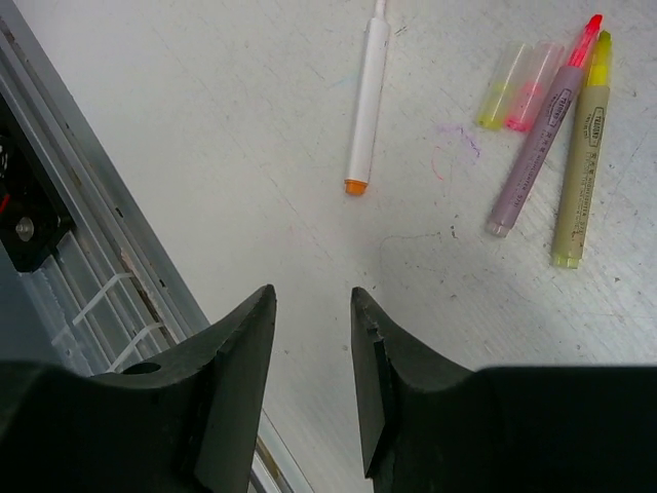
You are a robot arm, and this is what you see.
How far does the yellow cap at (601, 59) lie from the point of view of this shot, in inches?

About 6.9 in.

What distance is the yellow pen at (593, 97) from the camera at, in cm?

About 17.3 cm.

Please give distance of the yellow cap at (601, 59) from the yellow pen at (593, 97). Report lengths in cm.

About 1.8 cm.

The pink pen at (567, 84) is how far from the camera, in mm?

About 177 mm.

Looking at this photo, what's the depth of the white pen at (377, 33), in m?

About 0.217 m.

